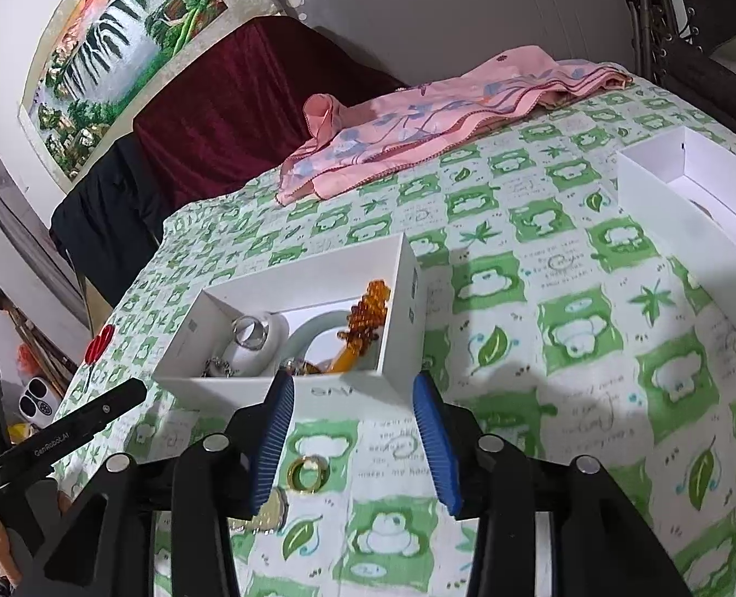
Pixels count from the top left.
Question: Need depth of pixel 91,468 from the camera.
Answer: Somewhere near 22.7 centimetres.

Question: Pixel 530,190 — depth?
Answer: 23.6 centimetres, roughly.

Question: What is the depth value of pixel 346,354?
Answer: About 18.1 centimetres.

Question: Which has the larger depth value, pixel 165,68 or pixel 187,470?
Answer: pixel 165,68

Question: Report the depth difference of pixel 465,123 with respect to pixel 87,421.
Answer: Pixel 465,123 sits 19.5 centimetres further back.

Question: Please give distance of pixel 465,123 from pixel 87,421.
Answer: I'd say 43.8 centimetres.

